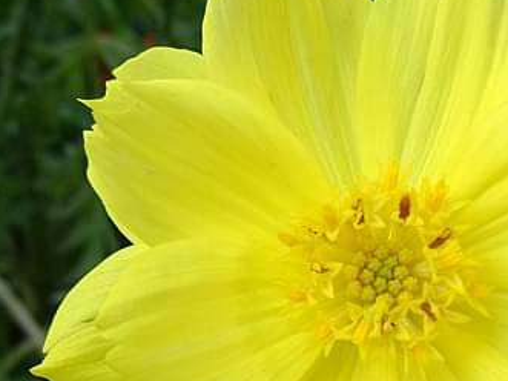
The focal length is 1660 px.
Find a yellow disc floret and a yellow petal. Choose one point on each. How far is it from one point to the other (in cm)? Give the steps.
Yellow disc floret: at (384, 265), depth ≈ 15.3 cm
Yellow petal: at (445, 51), depth ≈ 15.1 cm
Difference across the image ≈ 2.0 cm
Depth difference = 15.3 - 15.1 = 0.2 cm
Straight-line distance = √(difference across the image² + depth difference²) = √(2.0² + 0.2²) = 2.0 cm
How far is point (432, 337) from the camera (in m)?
0.149
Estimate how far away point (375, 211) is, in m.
0.151
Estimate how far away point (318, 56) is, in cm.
15.2
